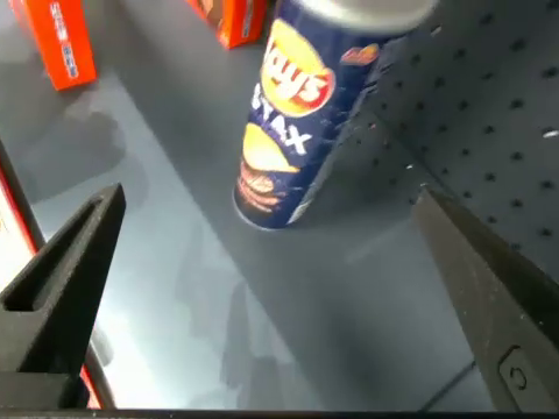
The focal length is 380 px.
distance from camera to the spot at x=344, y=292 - 12.9 inches
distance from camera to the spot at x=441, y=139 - 12.5 inches
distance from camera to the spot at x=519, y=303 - 3.2 inches
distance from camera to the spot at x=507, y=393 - 3.4 inches
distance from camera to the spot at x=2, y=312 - 2.8 inches
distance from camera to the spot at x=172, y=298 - 11.6 inches
